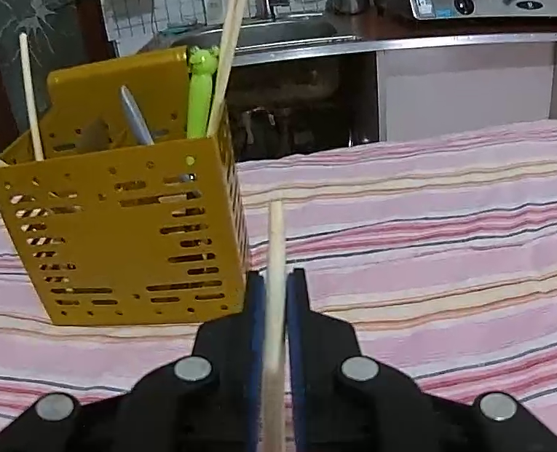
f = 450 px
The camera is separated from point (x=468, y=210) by 35 cm.
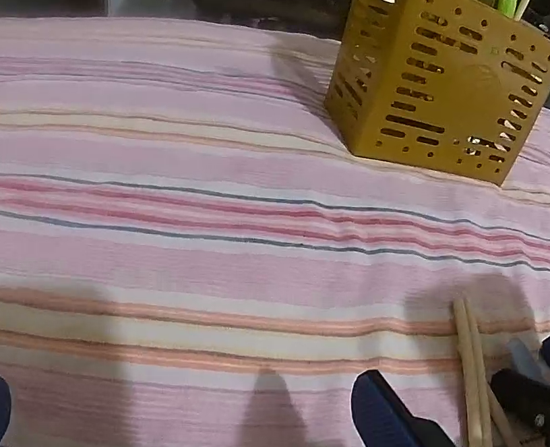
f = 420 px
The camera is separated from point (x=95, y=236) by 17 cm.
